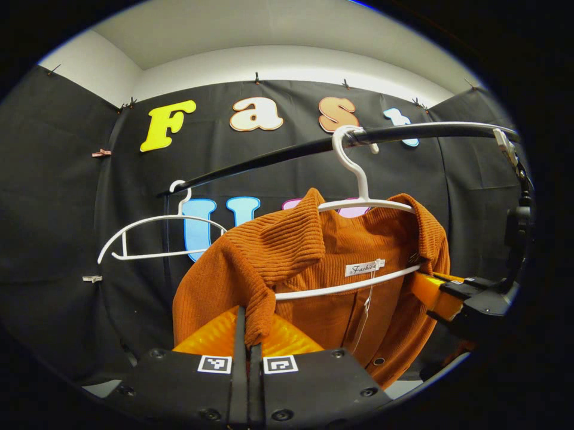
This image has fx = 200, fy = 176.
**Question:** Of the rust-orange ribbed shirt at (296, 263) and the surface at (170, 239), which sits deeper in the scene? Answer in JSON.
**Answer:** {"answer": "surface at (170, 239)"}

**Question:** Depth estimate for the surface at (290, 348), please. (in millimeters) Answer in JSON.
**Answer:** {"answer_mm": 79}

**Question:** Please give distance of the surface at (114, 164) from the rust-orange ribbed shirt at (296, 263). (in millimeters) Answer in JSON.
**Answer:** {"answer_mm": 1094}

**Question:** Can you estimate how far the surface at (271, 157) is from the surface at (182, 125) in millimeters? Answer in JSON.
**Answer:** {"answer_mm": 795}

